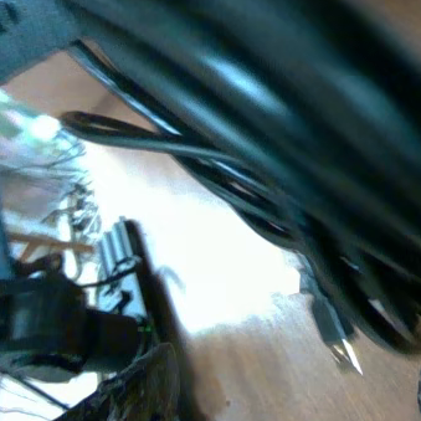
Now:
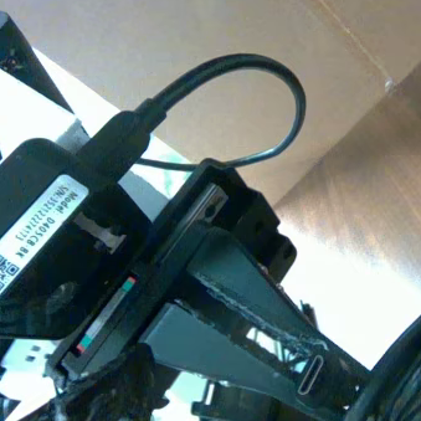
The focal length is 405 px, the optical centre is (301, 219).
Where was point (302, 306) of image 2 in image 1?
[124, 223]
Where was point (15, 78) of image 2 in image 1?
moved
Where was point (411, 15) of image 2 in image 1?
out of view
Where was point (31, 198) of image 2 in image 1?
moved
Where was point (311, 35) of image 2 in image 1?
out of view
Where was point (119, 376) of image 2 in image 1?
on the gripper
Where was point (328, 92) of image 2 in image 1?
out of view
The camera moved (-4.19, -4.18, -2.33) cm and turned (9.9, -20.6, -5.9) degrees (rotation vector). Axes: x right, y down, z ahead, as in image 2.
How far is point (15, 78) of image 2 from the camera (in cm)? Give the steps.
Match in image 1: it moved, so can't triangulate
Estimated depth ~ 14.8 cm
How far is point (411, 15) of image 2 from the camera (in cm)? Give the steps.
Match in image 1: out of view, so can't triangulate
Estimated depth ~ 75.9 cm
